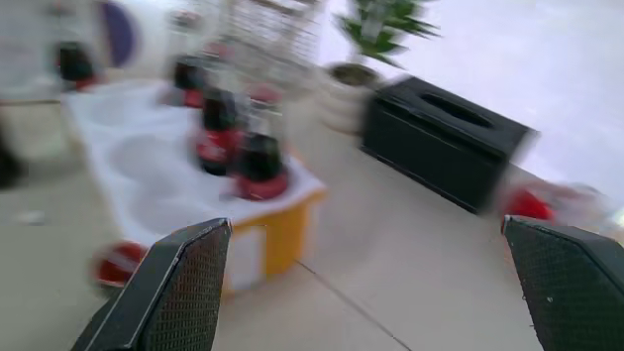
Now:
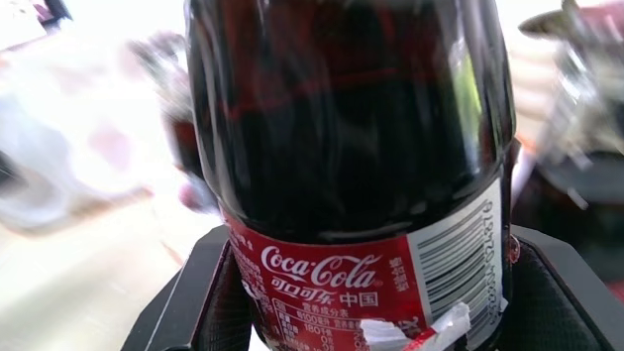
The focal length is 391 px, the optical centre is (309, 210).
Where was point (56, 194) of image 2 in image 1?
out of view
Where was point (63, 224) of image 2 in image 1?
out of view
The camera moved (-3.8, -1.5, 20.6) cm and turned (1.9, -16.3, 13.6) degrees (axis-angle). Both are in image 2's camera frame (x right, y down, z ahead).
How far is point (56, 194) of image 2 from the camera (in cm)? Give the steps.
Same point in image 1: out of view, so can't triangulate
Depth ≈ 41.5 cm
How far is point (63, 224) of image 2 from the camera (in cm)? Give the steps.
Same point in image 1: out of view, so can't triangulate
Depth ≈ 42.3 cm
